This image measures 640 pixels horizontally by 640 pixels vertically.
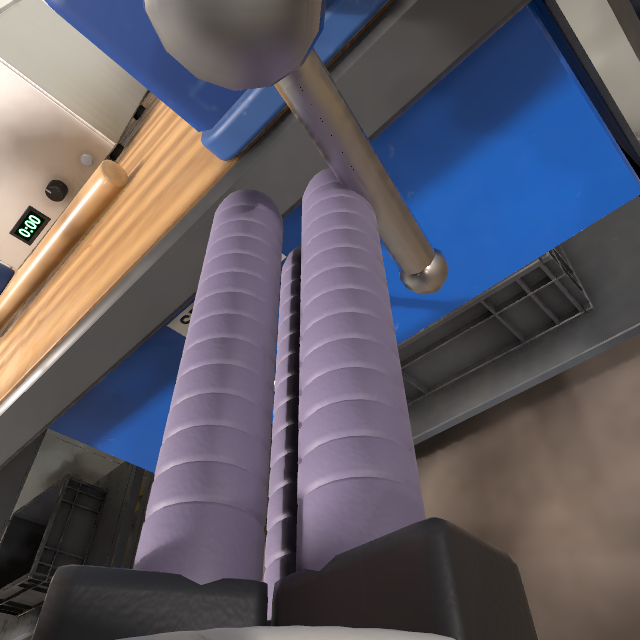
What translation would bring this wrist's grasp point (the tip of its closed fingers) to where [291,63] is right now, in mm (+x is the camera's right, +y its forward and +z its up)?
(0, -49, 16)

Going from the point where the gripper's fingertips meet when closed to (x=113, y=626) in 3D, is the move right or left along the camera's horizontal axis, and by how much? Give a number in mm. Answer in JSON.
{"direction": "left", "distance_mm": 17}

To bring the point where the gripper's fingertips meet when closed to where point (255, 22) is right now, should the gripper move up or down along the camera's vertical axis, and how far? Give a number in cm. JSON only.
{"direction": "up", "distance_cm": 2.1}

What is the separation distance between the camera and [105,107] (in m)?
0.652

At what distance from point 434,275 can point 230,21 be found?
0.237ft

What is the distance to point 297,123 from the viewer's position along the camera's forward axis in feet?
0.686

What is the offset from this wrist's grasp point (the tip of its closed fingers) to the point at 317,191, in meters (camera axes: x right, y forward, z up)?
(0.005, -0.022, 0.001)

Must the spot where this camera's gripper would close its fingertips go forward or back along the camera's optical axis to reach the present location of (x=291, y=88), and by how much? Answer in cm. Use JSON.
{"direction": "back", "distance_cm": 3.9}

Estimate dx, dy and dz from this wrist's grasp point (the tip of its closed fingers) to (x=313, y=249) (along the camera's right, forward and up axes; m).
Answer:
(0.004, -0.036, -0.013)

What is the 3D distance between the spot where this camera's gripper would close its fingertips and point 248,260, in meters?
0.036

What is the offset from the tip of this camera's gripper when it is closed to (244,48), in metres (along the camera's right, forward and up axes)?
(-0.007, -0.051, 0.018)

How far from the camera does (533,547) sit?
0.850m

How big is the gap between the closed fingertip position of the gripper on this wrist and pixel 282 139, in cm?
8.9

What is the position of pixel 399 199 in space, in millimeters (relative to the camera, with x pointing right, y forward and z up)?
(18, 119, 27)

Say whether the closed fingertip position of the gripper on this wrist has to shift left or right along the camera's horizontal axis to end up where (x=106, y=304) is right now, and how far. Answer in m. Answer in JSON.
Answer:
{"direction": "left", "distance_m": 0.107}

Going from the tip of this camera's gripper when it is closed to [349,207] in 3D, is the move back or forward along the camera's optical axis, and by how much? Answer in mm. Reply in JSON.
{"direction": "back", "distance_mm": 29}

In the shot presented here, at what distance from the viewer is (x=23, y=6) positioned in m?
0.637

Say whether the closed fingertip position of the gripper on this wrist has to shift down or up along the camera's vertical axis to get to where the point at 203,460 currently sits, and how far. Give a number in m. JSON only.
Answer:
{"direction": "down", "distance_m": 0.047}
